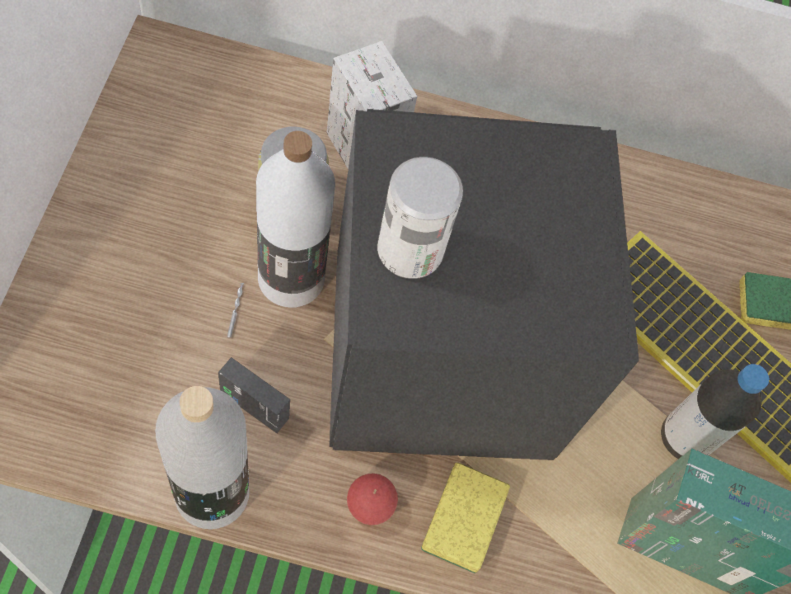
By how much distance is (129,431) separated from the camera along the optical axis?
1241 mm

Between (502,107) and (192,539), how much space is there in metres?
1.07

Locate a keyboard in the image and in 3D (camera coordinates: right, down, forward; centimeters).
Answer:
(708, 343), at (41.5, 6.2, 136.4)

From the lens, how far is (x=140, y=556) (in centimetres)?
201.8

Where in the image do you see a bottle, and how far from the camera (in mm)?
(205, 455), 982 mm

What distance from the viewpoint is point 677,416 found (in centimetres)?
126.2

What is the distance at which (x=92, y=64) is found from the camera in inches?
54.63

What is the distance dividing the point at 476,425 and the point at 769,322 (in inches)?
19.08

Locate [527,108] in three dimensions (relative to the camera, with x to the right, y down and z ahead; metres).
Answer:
(0.202, -0.287, 1.566)

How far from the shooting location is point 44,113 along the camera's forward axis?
1.27 m

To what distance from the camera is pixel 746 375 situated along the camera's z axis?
1132mm

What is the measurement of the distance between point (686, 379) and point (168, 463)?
2.270ft

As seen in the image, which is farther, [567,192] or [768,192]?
[768,192]

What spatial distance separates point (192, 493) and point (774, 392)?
0.76 metres

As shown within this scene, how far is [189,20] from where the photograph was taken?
157.4cm

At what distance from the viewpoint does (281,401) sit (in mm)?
1205

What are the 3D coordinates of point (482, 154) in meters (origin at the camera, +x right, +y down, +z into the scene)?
(0.092, -0.150, 1.087)

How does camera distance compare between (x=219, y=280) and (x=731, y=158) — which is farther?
(x=731, y=158)

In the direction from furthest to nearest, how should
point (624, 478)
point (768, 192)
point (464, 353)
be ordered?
point (768, 192) → point (624, 478) → point (464, 353)
